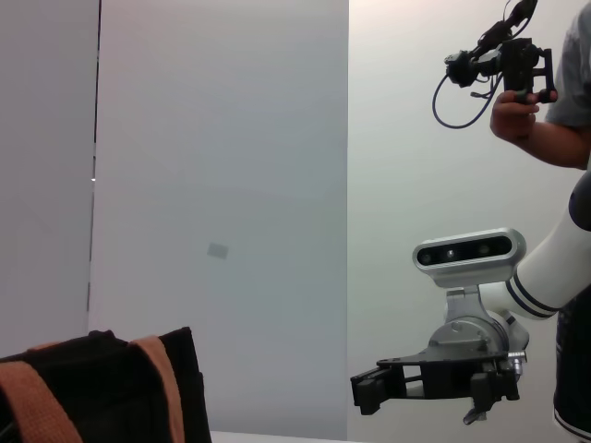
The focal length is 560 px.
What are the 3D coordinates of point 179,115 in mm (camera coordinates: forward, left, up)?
(785, 153, 151)

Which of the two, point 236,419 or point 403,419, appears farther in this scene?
point 403,419

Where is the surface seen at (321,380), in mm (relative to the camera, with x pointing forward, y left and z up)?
(749, -43, -209)

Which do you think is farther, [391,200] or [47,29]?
[391,200]

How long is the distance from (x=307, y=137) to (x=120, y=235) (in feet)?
0.960

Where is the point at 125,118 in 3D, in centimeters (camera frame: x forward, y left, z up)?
(79.0, 22.9, 14.8)

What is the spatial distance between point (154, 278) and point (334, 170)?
288mm

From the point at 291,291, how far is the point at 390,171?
38.5 cm

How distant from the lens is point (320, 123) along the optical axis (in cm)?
77.0

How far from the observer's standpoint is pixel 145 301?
2.540ft

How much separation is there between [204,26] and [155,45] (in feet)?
0.242

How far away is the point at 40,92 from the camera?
0.654 m

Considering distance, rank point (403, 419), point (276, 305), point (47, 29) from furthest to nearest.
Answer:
point (403, 419) > point (276, 305) > point (47, 29)

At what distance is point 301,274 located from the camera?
760 millimetres

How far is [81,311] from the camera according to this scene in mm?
765

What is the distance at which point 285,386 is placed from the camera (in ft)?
2.469

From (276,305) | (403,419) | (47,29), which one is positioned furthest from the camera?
(403,419)

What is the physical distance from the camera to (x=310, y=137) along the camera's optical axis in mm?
770

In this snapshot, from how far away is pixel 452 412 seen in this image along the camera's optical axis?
1.009m

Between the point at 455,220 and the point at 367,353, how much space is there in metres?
0.294

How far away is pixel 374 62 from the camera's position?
104.4 centimetres

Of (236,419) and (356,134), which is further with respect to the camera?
(356,134)

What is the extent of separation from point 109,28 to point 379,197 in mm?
536
